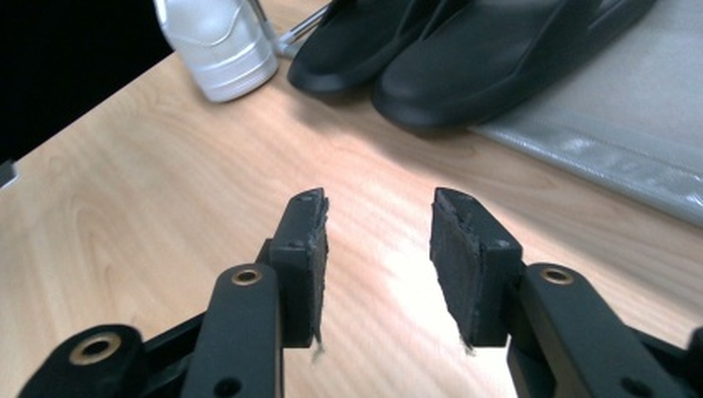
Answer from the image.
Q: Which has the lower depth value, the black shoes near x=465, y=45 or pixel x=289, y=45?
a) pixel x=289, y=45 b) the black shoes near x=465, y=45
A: b)
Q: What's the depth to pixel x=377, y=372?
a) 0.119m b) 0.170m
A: b)
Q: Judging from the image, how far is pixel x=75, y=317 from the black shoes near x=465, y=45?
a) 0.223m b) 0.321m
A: b)
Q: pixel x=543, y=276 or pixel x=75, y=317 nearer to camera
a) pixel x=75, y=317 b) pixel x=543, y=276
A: b)
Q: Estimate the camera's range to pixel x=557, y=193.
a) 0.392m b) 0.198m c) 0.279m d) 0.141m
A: b)
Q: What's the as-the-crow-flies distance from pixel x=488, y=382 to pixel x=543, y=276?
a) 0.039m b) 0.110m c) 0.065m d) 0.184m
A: b)
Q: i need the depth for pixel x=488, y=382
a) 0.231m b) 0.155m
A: b)
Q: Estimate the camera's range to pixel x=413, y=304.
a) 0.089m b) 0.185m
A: b)
